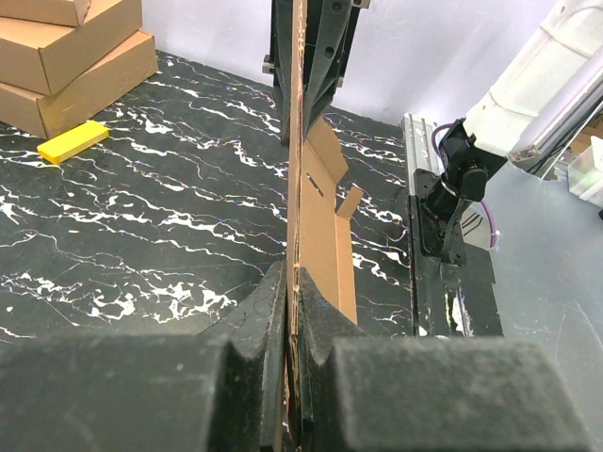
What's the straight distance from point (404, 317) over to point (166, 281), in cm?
Approx. 28.4 cm
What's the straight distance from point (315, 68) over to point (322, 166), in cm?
Approx. 12.9 cm
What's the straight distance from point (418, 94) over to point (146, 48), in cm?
Approx. 52.6 cm
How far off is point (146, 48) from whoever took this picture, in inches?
Approx. 24.3 in
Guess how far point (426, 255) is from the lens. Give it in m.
Approx. 0.532 m
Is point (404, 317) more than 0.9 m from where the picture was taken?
No
